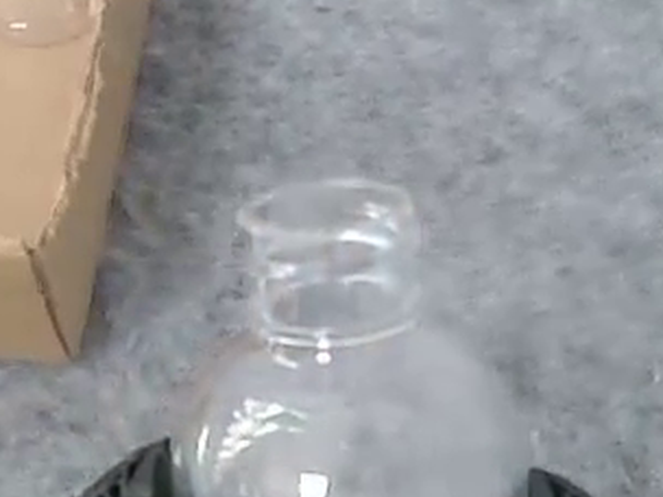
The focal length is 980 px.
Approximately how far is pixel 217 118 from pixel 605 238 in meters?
0.110

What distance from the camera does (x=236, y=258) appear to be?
0.827 feet

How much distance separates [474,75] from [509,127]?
2.1cm

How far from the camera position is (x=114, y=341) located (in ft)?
0.788

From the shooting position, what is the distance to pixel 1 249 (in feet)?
0.630

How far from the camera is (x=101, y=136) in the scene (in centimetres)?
23.0

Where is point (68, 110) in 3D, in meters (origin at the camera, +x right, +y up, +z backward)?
(-0.072, 0.037, -0.277)

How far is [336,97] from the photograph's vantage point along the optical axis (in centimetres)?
28.0

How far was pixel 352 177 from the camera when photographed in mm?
266

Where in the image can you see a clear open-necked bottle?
(332, 301)

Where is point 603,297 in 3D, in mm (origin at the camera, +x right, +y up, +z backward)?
(69, -12, -247)

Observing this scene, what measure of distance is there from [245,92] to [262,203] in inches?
1.48

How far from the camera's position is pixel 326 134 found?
27.3 centimetres

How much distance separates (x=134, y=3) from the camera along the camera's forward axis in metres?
0.266
